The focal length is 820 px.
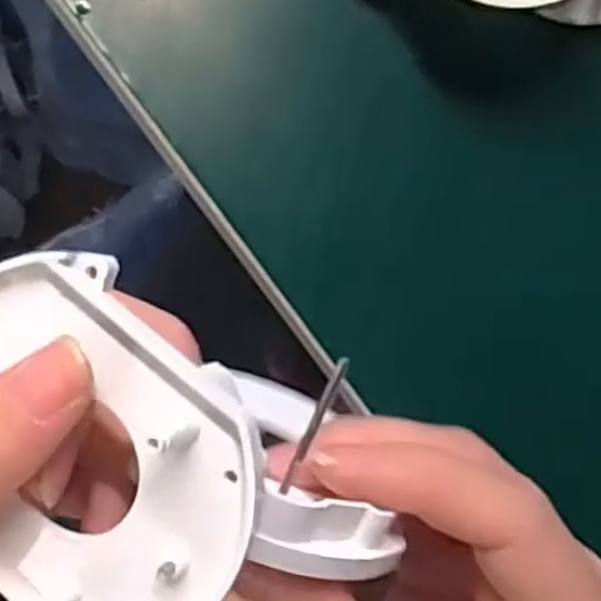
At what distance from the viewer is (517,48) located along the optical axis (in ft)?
0.937

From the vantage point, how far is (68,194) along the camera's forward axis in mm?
641

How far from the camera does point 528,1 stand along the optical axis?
25.3 cm

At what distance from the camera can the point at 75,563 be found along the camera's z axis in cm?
14.1

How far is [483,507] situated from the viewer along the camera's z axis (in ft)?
0.501
